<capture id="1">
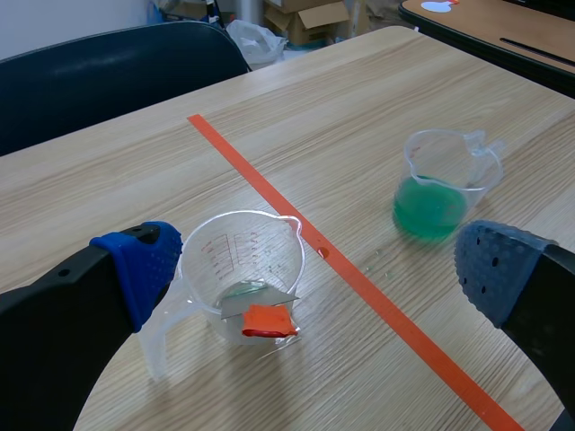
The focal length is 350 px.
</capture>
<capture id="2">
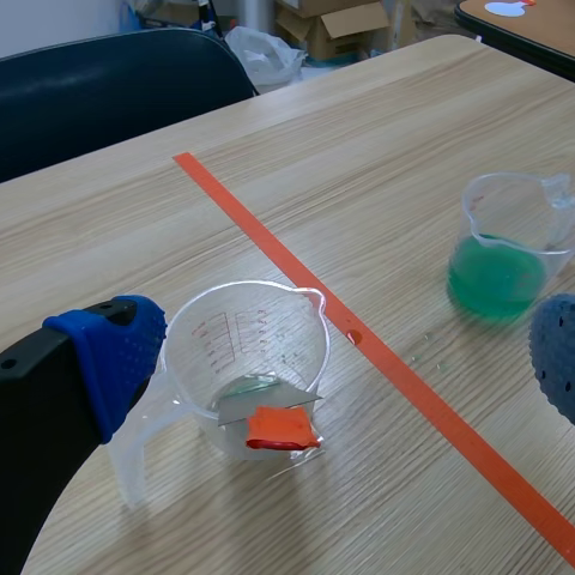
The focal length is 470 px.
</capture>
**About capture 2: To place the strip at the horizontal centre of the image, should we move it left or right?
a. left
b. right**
a

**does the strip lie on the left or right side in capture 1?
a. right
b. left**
a

